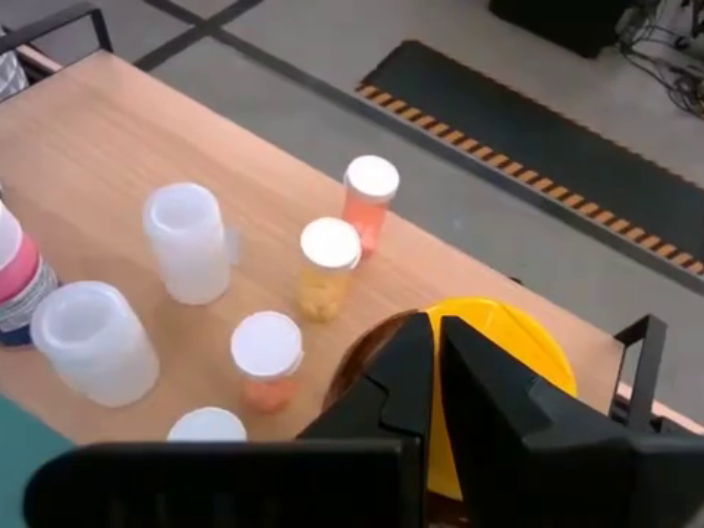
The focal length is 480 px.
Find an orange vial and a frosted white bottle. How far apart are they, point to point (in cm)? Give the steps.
Orange vial: at (373, 178), depth ≈ 23.1 cm
Frosted white bottle: at (184, 226), depth ≈ 19.8 cm
Gap across the image ≈ 8.1 cm
Depth gap = 23.1 - 19.8 = 3.3 cm
Distance = √(gap across the image² + depth gap²) = √(8.1² + 3.3²) = 8.7 cm
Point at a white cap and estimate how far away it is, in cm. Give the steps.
Pixel: (269, 336)
Opposite edges: (232, 348), (301, 342)
Span in pixels = √((301 - 232)² + (348 - 342)²) = 69 px
True span ≈ 2.5 cm
Depth = focal length × true span / span in pixels = 480 × 2.5 / 69 = 17.4 cm
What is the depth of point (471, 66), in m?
2.069
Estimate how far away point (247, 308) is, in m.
0.248
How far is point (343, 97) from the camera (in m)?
1.781
